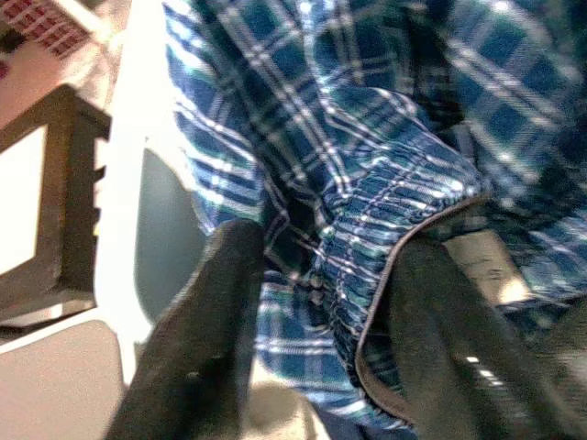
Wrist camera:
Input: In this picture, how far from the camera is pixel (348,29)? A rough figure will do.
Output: 11 cm
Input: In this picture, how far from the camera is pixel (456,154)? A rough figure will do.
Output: 11 cm
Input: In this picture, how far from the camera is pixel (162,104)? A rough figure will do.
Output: 22 cm
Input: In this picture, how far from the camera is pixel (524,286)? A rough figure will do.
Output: 12 cm
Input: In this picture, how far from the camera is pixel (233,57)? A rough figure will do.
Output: 12 cm
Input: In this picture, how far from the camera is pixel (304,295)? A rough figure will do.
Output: 13 cm
